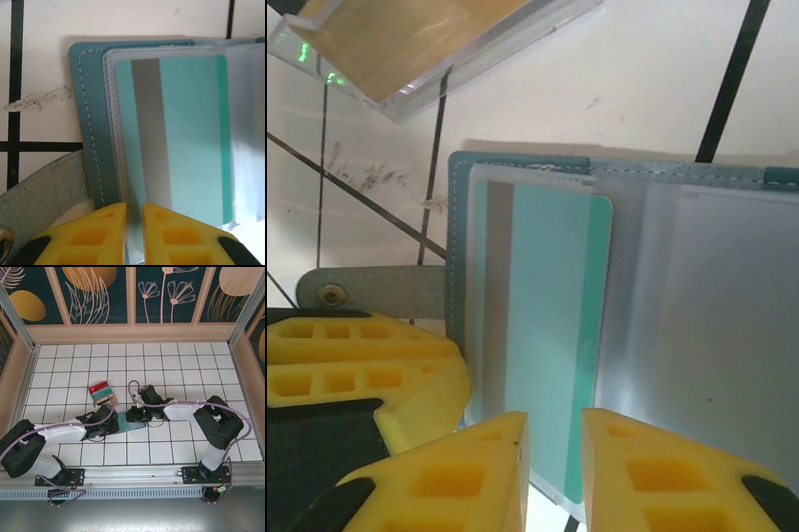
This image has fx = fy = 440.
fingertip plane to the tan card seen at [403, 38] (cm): 8.1
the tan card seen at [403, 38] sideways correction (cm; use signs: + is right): -4.6
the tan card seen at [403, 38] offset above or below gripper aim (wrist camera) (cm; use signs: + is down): -7.7
